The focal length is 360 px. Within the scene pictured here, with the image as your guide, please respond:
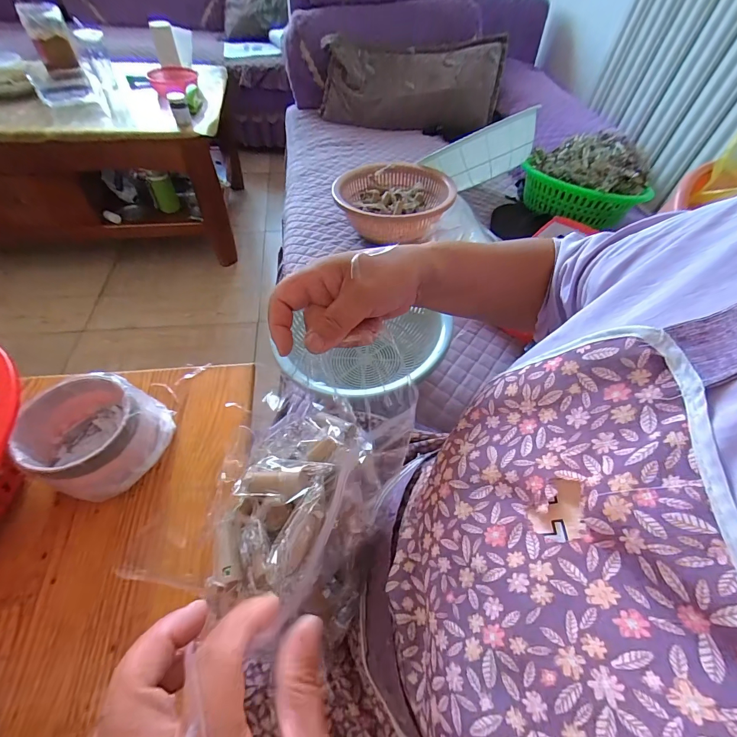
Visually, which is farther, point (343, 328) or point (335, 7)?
point (335, 7)

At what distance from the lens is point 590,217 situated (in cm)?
91.0

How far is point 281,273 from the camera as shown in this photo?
0.895 metres

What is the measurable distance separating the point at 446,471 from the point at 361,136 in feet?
4.485

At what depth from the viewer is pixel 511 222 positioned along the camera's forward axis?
2.991ft

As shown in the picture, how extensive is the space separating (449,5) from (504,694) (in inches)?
91.92

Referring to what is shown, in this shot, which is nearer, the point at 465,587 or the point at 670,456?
the point at 670,456

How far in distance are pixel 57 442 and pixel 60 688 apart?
25.0 cm

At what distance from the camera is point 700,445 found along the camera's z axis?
157 millimetres

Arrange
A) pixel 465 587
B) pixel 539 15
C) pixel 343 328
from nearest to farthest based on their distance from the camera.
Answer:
1. pixel 465 587
2. pixel 343 328
3. pixel 539 15

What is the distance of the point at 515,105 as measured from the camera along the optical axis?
1352 millimetres

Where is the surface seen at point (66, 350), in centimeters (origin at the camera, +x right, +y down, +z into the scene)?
(-99.9, -6.0, 117.7)

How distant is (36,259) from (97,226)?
35.4cm

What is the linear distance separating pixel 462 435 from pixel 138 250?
62.76 inches

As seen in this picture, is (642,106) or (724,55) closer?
(724,55)

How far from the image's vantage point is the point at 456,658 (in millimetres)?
187

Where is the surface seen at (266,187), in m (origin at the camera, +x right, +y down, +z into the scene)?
(-0.579, -1.025, 2.018)

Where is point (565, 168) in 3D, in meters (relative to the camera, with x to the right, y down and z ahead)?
(0.502, -0.508, 0.905)

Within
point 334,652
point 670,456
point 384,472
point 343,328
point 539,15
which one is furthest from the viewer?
point 539,15

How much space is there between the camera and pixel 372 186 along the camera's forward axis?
940mm

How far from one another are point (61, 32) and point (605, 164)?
1693 millimetres

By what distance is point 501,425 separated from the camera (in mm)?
243

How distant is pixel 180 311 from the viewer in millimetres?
1307
